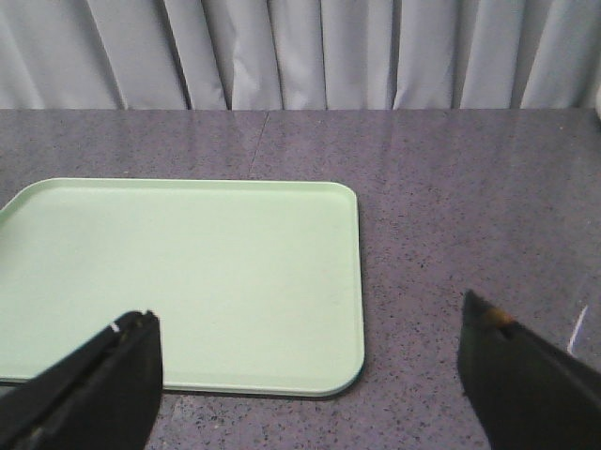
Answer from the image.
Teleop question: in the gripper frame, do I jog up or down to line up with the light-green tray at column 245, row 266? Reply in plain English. To aim directly at the light-green tray at column 245, row 266, the end effector must shift, in its own frame, down.
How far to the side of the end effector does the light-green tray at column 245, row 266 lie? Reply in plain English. With respect to the gripper tips, the lateral displacement of the light-green tray at column 245, row 266 is 2.1 in left.
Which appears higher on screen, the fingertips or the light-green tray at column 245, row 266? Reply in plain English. In the picture, the light-green tray at column 245, row 266 appears higher than the fingertips.
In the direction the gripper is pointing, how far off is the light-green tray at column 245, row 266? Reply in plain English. The light-green tray at column 245, row 266 lies ahead of the gripper tips, along the gripper axis, by 11.0 in.
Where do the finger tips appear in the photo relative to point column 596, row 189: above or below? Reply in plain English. The finger tips appear below point column 596, row 189 in the photo.
